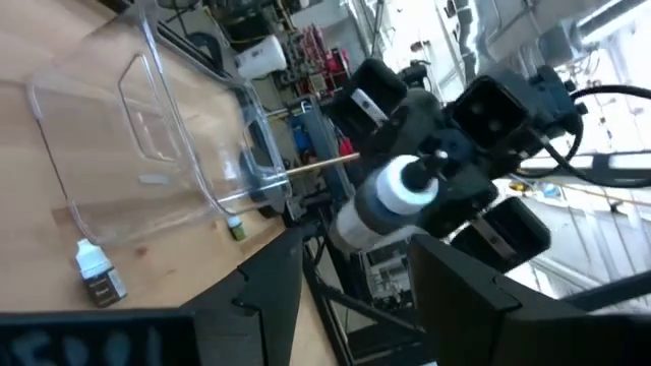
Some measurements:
From the camera's viewpoint, the farther of the spot at pixel (482,281) and the spot at pixel (538,87) is the spot at pixel (538,87).
The camera sees the spot at pixel (273,28) at a depth of 4.031 metres.
Of the spot at pixel (609,333) and the spot at pixel (476,104), the shallower in depth is the spot at pixel (609,333).
The spot at pixel (630,62) sits 2.553 metres from the camera.
The z-distance from the camera to the spot at pixel (210,227) is 0.408 metres.
